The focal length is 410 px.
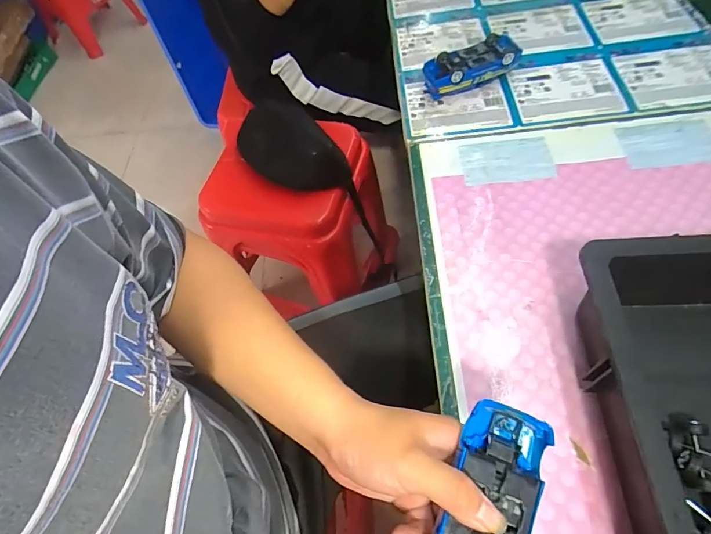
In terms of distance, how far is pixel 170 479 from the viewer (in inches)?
10.34

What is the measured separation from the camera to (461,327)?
41.8cm

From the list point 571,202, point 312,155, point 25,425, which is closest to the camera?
point 25,425

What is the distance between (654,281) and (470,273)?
164 mm

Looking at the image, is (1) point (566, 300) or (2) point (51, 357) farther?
(1) point (566, 300)

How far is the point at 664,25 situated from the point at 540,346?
0.677 m

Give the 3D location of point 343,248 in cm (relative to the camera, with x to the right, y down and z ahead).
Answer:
(-2.3, -3.6, 81.2)

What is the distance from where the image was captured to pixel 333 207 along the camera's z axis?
79.0cm

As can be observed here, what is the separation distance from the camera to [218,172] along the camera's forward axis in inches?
33.70

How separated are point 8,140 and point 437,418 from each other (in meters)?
0.305

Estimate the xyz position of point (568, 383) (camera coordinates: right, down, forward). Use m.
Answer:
(0.197, 0.108, 0.382)

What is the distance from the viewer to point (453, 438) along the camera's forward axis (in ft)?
0.937

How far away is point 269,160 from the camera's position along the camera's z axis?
31.41 inches

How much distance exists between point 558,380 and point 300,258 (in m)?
0.551

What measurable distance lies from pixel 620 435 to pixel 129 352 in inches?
15.00

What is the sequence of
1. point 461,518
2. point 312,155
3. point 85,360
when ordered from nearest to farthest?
point 85,360 → point 461,518 → point 312,155

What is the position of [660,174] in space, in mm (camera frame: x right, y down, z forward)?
(372, -113, 503)

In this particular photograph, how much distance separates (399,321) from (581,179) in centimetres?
28.3

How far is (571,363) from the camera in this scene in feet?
1.285

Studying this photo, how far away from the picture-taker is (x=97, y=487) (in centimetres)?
20.0

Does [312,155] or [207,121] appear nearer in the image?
[312,155]

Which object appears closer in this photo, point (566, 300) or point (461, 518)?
point (461, 518)

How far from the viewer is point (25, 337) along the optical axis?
0.183m
